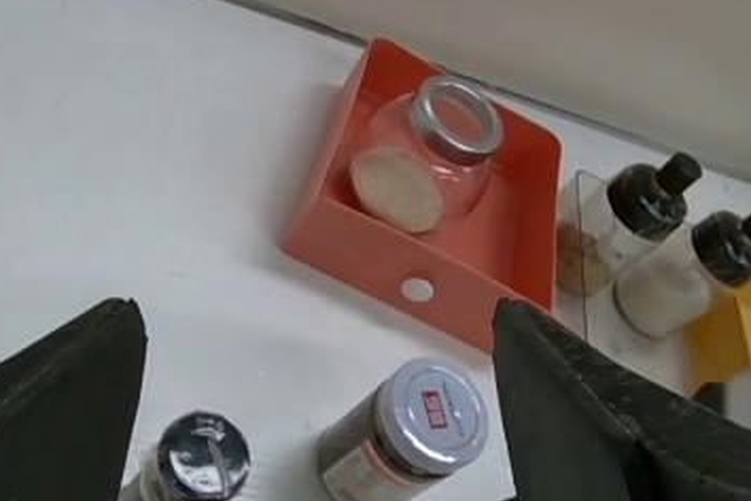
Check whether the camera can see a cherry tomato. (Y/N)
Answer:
N
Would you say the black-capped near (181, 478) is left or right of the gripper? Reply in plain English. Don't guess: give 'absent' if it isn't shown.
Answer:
Aligning the TCP with the black-capped near (181, 478) requires a shift to the left.
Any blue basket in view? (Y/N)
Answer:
N
